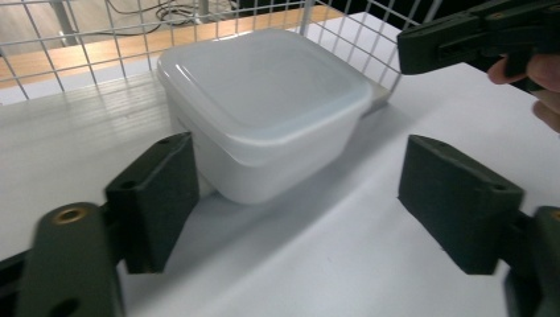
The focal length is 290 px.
Prompt: Depth to the spot at pixel (229,38), please. In millimeters, please. Return JSON.
Response: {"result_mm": 216}

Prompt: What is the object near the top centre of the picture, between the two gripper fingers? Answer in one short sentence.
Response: It is a white container with a lid.

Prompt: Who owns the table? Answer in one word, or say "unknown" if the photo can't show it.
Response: Unknown

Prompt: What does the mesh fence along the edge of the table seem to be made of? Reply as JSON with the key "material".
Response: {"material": "metal wire"}

Prompt: Find the distance between the container at (264,93) and the camera. In millimeters, please. Return JSON.
Response: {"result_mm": 177}

